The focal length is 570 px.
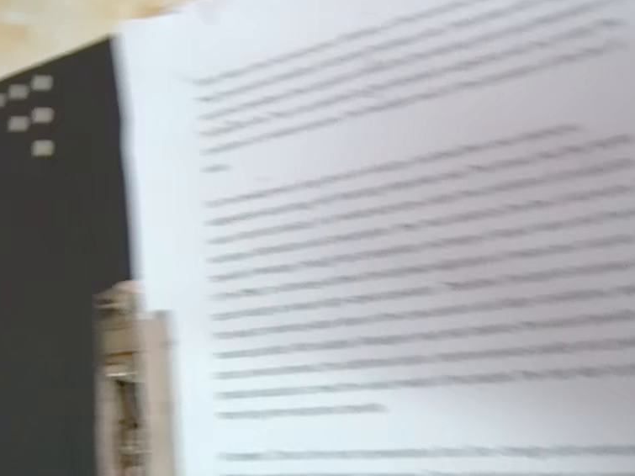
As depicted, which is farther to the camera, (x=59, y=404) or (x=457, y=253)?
(x=59, y=404)

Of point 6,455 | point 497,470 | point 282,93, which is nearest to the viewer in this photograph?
point 497,470

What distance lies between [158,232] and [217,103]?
52 millimetres

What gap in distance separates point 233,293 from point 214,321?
12 mm

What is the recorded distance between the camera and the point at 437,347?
0.175m

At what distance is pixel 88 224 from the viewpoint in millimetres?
236

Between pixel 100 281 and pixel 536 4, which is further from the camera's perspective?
pixel 100 281

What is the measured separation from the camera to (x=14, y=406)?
23.6 centimetres

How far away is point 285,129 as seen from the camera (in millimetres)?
206

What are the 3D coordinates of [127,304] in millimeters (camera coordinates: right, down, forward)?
(-75, 25, 221)

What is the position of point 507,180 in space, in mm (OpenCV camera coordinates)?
(58, -16, 175)

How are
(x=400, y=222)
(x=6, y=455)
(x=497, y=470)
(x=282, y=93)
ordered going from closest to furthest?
(x=497, y=470) < (x=400, y=222) < (x=282, y=93) < (x=6, y=455)

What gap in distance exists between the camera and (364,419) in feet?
0.589

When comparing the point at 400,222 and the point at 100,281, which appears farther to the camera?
the point at 100,281

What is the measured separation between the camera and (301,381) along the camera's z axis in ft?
0.620

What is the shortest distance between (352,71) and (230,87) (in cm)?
5.0

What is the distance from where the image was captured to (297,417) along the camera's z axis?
18.8 centimetres

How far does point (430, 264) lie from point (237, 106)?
3.65 inches

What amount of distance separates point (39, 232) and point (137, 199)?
2.17 inches

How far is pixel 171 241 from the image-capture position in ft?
0.713

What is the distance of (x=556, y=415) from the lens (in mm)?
160

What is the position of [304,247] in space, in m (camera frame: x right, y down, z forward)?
(-0.005, 0.004, 0.196)

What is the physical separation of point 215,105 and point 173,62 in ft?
0.097
